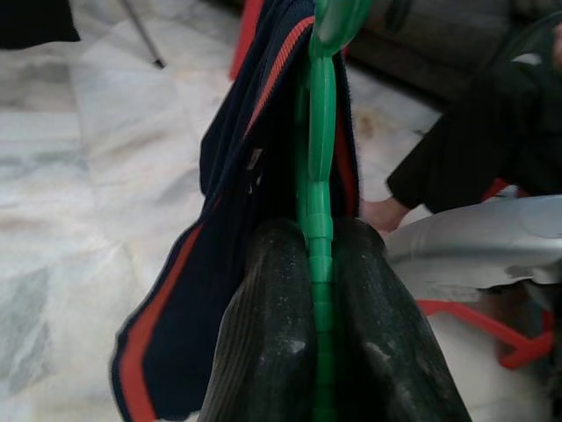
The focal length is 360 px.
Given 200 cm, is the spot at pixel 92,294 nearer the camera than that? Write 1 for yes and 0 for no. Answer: 1
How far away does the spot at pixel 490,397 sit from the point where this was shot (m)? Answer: 0.87 m
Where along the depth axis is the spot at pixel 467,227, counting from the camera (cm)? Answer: 37 cm
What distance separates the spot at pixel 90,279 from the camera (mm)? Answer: 820 mm
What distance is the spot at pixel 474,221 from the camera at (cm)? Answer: 37 cm
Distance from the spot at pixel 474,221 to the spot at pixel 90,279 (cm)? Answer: 81 cm
